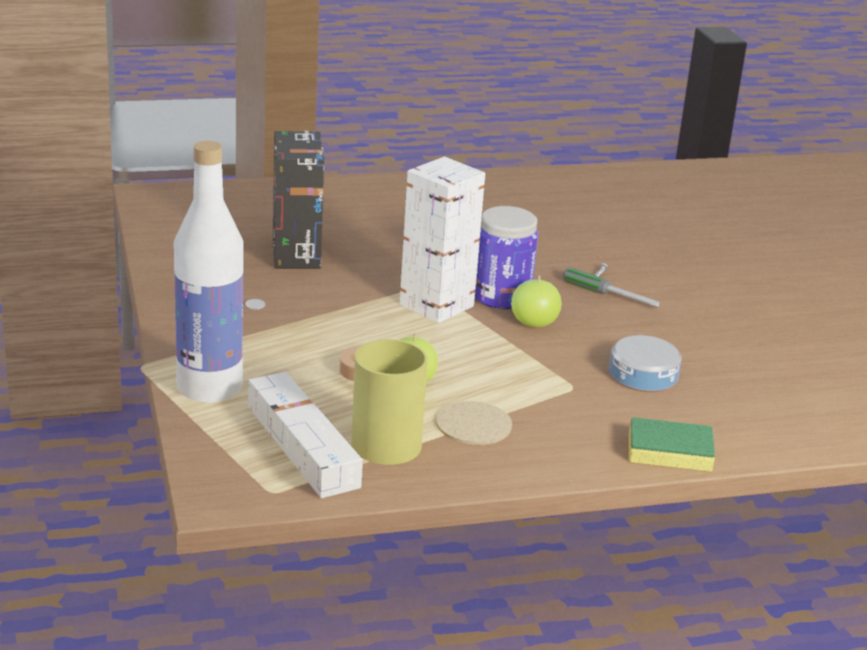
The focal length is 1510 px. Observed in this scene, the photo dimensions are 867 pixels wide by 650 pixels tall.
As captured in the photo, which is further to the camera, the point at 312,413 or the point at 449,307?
the point at 449,307

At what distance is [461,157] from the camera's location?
469.1 cm

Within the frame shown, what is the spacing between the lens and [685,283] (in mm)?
2092

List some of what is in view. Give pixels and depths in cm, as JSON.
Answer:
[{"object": "can", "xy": [645, 363], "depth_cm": 181.7}, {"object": "screwdriver", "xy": [601, 285], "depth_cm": 203.4}]

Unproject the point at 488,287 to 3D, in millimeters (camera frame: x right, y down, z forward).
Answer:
(71, -49, 1974)

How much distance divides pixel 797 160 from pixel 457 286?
845mm

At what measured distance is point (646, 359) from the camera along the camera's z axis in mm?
1825

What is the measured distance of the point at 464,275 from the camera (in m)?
1.95

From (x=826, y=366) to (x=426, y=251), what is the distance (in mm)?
525

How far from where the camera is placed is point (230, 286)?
1.68 metres

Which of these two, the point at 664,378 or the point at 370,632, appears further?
the point at 370,632

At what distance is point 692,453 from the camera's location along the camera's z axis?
65.86 inches

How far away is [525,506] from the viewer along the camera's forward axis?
1.62m

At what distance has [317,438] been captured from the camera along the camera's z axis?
1623mm

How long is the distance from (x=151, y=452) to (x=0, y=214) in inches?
22.80

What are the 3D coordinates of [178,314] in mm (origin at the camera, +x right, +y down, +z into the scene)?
(-287, -12, 1707)

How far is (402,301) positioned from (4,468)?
56.11 inches
